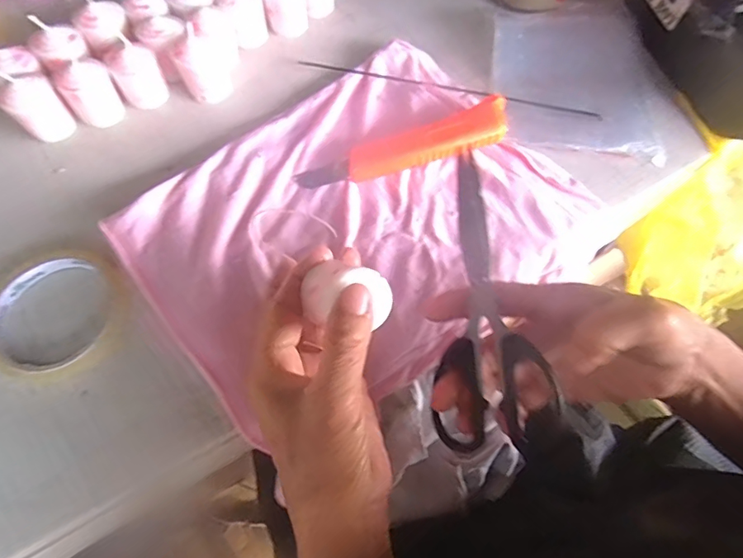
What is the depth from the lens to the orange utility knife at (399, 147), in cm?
36.1
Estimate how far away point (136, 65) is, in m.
0.375
